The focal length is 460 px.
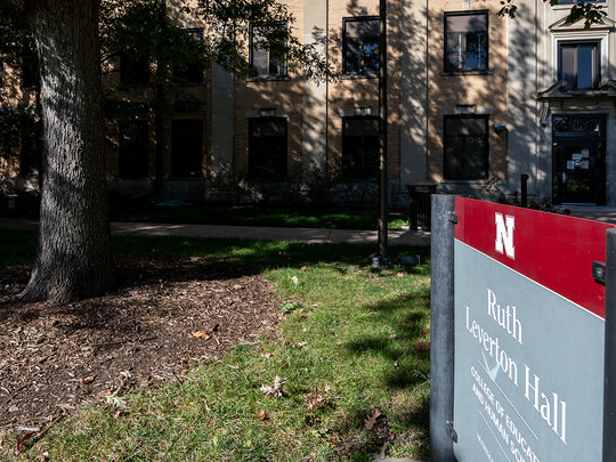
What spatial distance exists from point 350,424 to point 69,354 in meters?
2.40

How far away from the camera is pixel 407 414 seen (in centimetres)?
298

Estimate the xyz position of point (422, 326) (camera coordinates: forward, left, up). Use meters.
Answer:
(4.47, -1.13, -0.94)

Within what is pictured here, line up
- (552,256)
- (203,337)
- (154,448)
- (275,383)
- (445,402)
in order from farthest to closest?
1. (203,337)
2. (275,383)
3. (154,448)
4. (445,402)
5. (552,256)

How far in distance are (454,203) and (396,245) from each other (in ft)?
22.6

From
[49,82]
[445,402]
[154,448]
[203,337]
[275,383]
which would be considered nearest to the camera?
[445,402]

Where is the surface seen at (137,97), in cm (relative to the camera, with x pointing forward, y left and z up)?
(2040, 742, 582)

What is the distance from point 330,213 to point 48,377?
1127 cm

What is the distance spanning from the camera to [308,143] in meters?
19.1

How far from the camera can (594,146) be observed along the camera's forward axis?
17.8 m

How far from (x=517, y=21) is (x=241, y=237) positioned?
48.6ft

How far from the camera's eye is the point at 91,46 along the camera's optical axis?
5.17 meters

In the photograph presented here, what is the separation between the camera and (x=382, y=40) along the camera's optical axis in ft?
22.2

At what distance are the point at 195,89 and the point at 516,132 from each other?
44.1 ft

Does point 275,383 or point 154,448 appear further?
point 275,383

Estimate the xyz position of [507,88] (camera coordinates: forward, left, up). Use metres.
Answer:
(17.75, -7.81, 5.59)

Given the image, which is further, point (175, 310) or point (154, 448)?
point (175, 310)

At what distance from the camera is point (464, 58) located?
18261 millimetres

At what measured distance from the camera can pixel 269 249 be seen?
8.43 metres

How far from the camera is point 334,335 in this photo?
429 cm

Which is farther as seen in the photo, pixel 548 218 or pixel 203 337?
pixel 203 337

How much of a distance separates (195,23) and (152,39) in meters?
12.0

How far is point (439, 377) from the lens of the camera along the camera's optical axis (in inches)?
80.1
